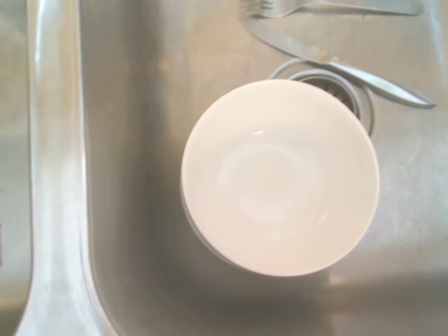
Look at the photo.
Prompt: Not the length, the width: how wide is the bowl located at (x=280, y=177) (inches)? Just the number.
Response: 6.0

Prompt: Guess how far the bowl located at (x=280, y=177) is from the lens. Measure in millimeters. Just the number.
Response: 351

